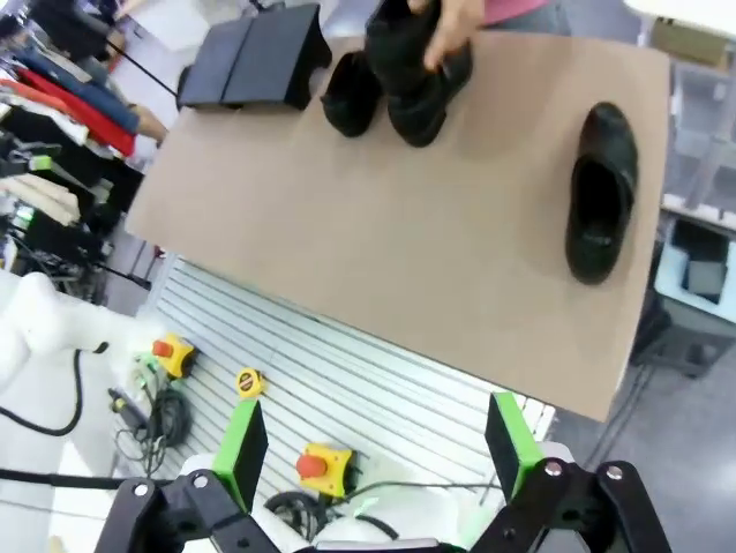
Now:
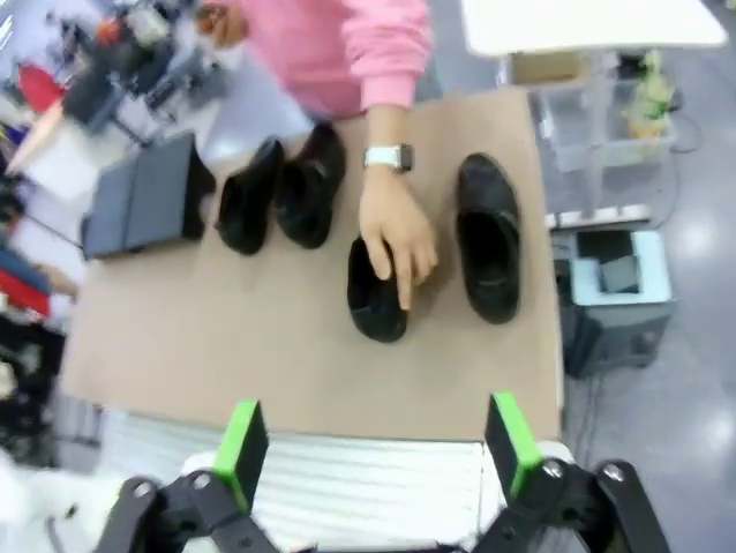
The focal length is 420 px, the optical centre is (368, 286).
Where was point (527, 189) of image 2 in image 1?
[651, 158]
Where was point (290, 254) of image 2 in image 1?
[393, 147]
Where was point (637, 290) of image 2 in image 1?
[715, 300]
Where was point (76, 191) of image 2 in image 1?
[183, 42]
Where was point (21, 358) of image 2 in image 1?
[91, 191]
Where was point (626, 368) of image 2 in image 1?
[676, 373]
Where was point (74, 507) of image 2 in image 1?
[106, 344]
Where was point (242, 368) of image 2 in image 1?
[313, 248]
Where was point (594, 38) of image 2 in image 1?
out of view
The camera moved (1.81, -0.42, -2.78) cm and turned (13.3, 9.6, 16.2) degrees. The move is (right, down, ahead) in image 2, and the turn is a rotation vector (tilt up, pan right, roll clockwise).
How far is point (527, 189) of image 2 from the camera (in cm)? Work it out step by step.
In image 1: (651, 158)
Lens distortion: too large to triangulate
Depth by eye ≈ 59.8 cm
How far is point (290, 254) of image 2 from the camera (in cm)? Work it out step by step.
In image 1: (393, 147)
Lens distortion: small
Without the rotation = (393, 147) rotated by (-13.3, -9.6, -16.2) degrees = (299, 256)
Shift in x = 299 - 290 = 9 px, too small to triangulate
Depth by eye ≈ 73.7 cm
